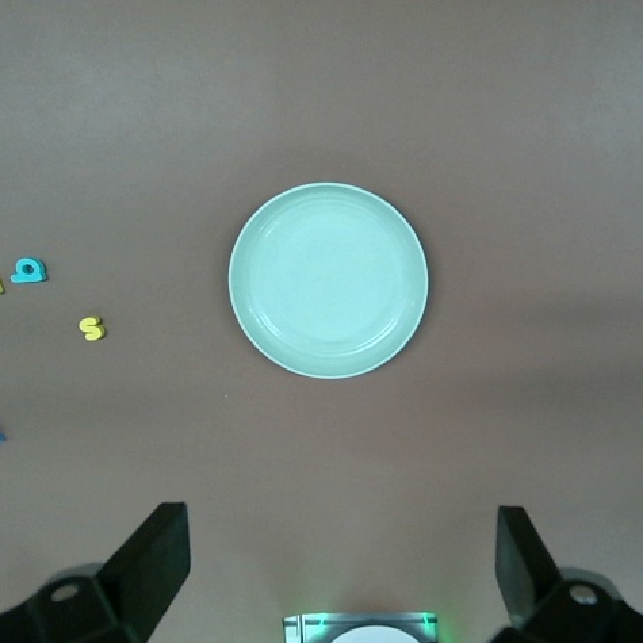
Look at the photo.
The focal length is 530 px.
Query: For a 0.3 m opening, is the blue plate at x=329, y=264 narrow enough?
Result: Yes.
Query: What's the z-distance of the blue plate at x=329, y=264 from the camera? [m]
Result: 0.54 m.
